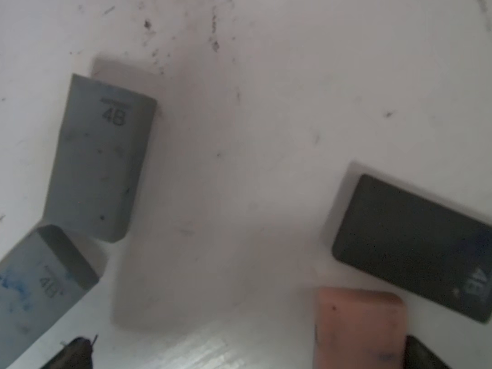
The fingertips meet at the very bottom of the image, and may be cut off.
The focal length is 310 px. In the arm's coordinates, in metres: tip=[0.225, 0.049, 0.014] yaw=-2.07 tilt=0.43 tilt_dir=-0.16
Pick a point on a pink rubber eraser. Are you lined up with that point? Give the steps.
Pink rubber eraser: pixel (358, 367)
Where the gripper would land: (248, 341)
Gap right in the picture ≈ 0.033 m
Gap up in the picture ≈ 0.001 m
Picture right, in the arm's axes = (cos(yaw), sin(yaw)) = (cos(-2.07), sin(-2.07)) = (-0.479, -0.878)
Picture up, in the arm's axes = (-sin(yaw), cos(yaw)) = (0.878, -0.479)
Move = gap right × picture right + gap up × picture up = 0.033 × (-0.479, -0.878) + 0.001 × (0.878, -0.479) = (-0.015, -0.029) m
Target = tip + move = (0.225, 0.049) + (-0.015, -0.029) = (0.210, 0.020) m
Distance to move = √((-0.015)² + (-0.029)²) = 0.033 m
Lined up (within 0.02 m)? 0.033 ≥ 0.02, so no
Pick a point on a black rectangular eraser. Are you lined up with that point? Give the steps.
Black rectangular eraser: pixel (429, 246)
Where the gripper would land: (248, 341)
Gap right in the picture ≈ 0.051 m
Gap up in the picture ≈ 0.034 m
Picture right, in the arm's axes = (cos(yaw), sin(yaw)) = (cos(-2.07), sin(-2.07)) = (-0.479, -0.878)
Picture up, in the arm's axes = (-sin(yaw), cos(yaw)) = (0.878, -0.479)
Move = gap right × picture right + gap up × picture up = 0.051 × (-0.479, -0.878) + 0.034 × (0.878, -0.479) = (0.005, -0.061) m
Target = tip + move = (0.225, 0.049) + (0.005, -0.061) = (0.230, -0.012) m
Distance to move = √(0.005² + (-0.061)²) = 0.061 m
Lined up (within 0.02 m)? 0.061 ≥ 0.02, so no
